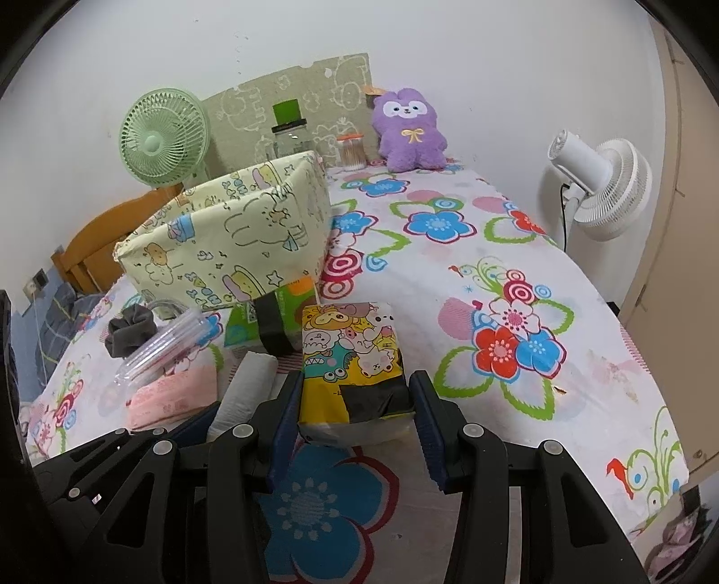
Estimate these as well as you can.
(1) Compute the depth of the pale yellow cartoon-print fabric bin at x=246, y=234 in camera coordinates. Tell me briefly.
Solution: The pale yellow cartoon-print fabric bin at x=246, y=234 sits about 18.9 centimeters away.
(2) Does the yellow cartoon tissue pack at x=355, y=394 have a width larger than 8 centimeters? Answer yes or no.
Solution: no
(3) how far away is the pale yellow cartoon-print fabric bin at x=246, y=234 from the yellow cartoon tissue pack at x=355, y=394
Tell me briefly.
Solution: About 14.6 centimeters.
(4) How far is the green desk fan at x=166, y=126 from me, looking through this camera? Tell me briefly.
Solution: 33.1 centimeters from the camera.
